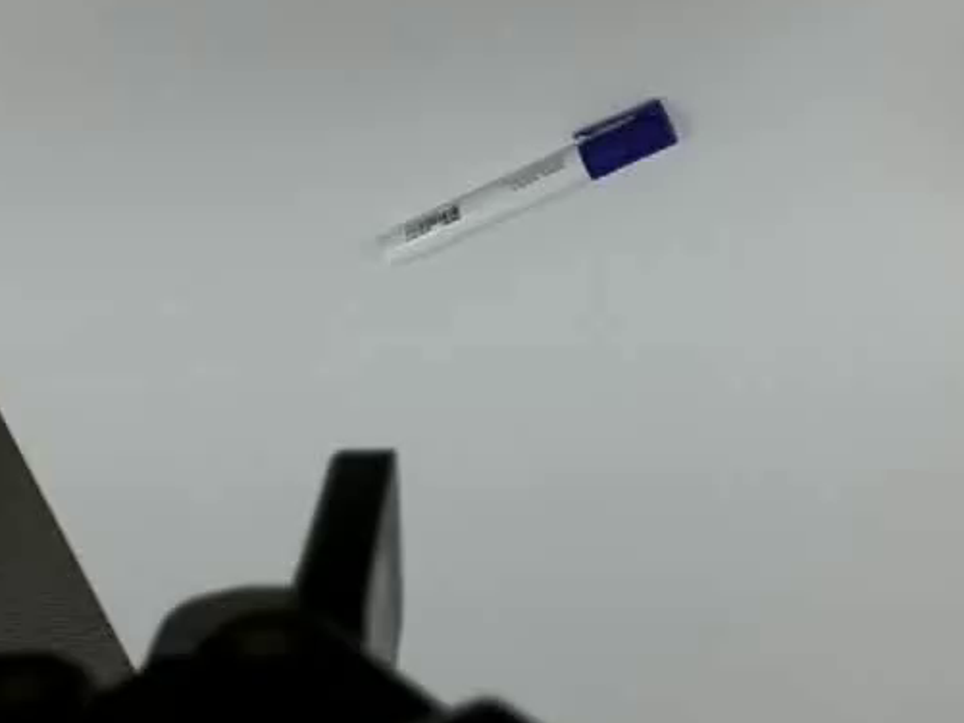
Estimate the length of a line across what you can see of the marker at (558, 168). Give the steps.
Physical span ≈ 13.3 cm
Edges: (381, 252), (668, 118)
Apparent span = √((668 - 381)² + (252 - 118)²) = 317 px
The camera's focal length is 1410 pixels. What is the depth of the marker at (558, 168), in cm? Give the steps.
Distance = focal length × physical span / apparent span = 1410 × 13.3 / 317 = 59.2 cm
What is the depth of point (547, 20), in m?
0.550
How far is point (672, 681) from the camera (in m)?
0.745
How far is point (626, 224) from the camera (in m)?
0.597
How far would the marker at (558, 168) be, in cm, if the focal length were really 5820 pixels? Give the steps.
Distance = focal length × physical span / apparent span = 5820 × 13.3 / 317 = 244.2 cm
